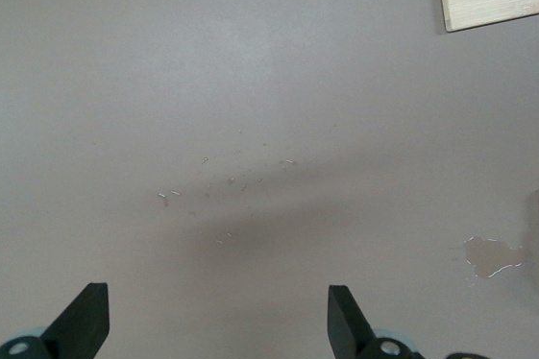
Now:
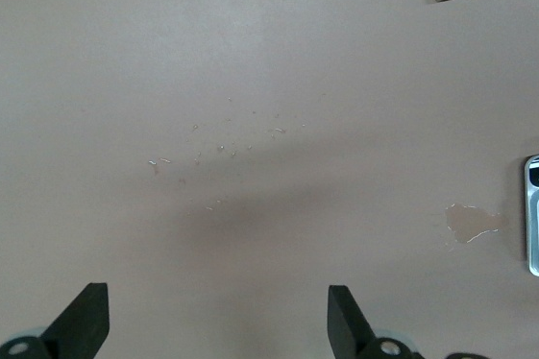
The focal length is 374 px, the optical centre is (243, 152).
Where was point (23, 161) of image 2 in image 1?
[34, 194]
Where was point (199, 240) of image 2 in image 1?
[209, 274]
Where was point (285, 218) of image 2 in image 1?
[297, 252]
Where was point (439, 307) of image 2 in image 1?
[461, 347]
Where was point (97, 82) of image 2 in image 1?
[108, 115]
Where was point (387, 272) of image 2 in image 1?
[404, 308]
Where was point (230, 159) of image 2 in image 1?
[240, 192]
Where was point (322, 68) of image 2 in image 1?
[333, 100]
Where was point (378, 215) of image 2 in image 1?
[393, 249]
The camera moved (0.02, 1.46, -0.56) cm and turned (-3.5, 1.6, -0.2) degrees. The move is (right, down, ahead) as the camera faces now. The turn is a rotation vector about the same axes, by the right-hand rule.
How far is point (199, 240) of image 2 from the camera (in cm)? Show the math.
Match in image 1: (209, 274)
Lens distortion: small
With the camera's turn undone = (209, 274) rotated by (3.5, -1.6, 0.2) degrees = (199, 249)
Parallax in y = 249 - 240 = 9 px, too small to triangulate
Estimated depth: about 60.2 cm
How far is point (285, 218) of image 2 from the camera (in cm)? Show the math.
Match in image 1: (297, 252)
Lens distortion: small
With the camera's turn undone = (297, 252) rotated by (3.5, -1.6, 0.2) degrees = (285, 228)
Parallax in y = 228 - 218 = 10 px
Pixels from centre = 228 - 152 = 76 px
Depth = (focal length * move down - pixels from centre * move ahead) / parallax = (374 * 1.46 - 76 * (-0.56)) / 10 = (546.04 - (-42.56)) / 10 = 588.6 / 10 = 58.9 cm
